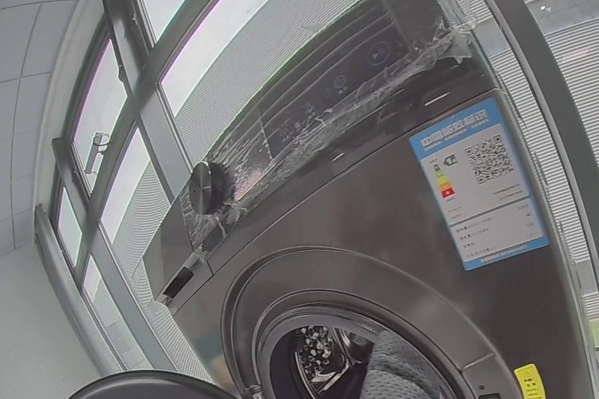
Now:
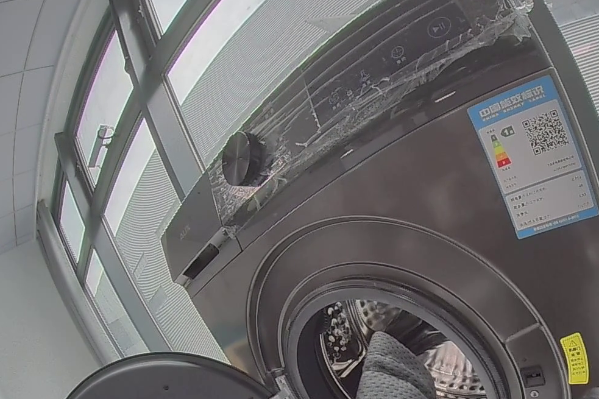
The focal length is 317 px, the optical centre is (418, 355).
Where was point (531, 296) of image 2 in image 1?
[482, 327]
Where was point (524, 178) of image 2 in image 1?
[470, 208]
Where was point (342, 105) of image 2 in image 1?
[290, 137]
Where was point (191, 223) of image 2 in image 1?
[167, 244]
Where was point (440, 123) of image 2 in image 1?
[383, 153]
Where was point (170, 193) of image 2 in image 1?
[165, 202]
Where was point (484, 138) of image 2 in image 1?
[426, 168]
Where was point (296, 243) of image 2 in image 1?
[261, 270]
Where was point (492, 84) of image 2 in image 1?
[433, 110]
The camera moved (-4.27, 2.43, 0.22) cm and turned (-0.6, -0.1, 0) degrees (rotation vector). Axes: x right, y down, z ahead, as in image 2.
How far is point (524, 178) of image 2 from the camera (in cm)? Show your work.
In image 1: (470, 208)
Lens distortion: too large to triangulate
Depth ~ 21.4 cm
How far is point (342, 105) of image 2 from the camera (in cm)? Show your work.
In image 1: (290, 137)
Lens distortion: too large to triangulate
Depth ~ 21.9 cm
